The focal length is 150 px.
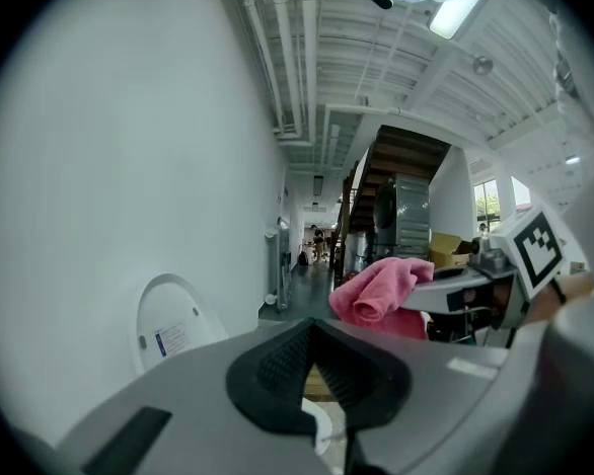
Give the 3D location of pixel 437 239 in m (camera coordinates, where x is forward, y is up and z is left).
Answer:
(1.471, -0.008, -1.728)

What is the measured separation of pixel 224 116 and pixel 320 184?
117.13 inches

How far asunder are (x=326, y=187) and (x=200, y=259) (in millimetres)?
3549

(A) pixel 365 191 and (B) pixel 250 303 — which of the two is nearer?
(B) pixel 250 303

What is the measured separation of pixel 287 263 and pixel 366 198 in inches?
77.60

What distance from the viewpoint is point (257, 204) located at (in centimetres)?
152.5

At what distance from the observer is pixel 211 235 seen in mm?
806

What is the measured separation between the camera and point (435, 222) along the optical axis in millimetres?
2109

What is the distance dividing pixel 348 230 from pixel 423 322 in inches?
130.89

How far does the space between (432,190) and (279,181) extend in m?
2.71

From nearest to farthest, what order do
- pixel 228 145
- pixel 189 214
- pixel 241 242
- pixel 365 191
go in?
pixel 189 214, pixel 228 145, pixel 241 242, pixel 365 191

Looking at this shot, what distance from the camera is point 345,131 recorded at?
201.9 centimetres

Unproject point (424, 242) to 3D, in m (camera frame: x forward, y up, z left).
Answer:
(1.475, -0.047, -1.495)

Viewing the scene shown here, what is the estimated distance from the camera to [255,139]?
1.30 m

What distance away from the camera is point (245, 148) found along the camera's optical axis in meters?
1.13

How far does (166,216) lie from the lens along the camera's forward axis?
1.637 ft

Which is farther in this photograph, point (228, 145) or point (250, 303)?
point (250, 303)

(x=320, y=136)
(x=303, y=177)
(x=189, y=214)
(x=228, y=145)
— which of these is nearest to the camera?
(x=189, y=214)

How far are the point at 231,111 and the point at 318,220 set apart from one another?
3.35m

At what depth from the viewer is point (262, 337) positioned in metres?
0.07

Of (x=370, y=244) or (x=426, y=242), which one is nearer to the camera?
(x=426, y=242)

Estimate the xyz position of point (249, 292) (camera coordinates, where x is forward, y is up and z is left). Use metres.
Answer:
(1.355, -0.506, 0.443)

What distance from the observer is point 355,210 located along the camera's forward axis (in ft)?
10.02
